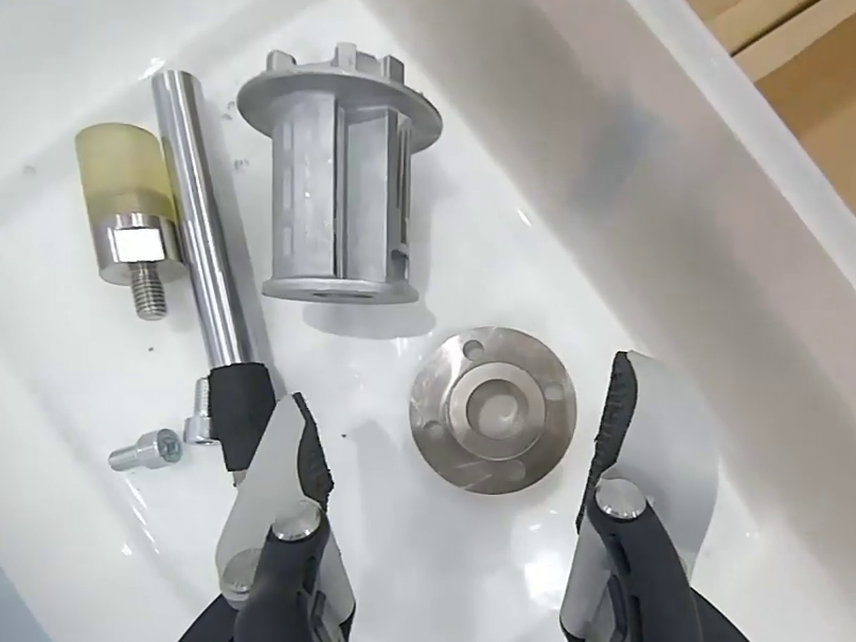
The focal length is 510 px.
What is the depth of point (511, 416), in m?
0.18
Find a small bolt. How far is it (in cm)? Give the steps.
Position in the image: (156, 447)
Opposite edges: (108, 461), (180, 443)
Apparent size = sqrt((180 - 108)^2 + (461 - 443)^2) = 74 px
Real size: about 2.5 cm
Depth = focal length * real size / apparent size = 510 * 2.5 / 74 = 17.2 cm
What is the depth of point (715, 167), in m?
0.10
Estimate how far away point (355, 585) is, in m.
0.17
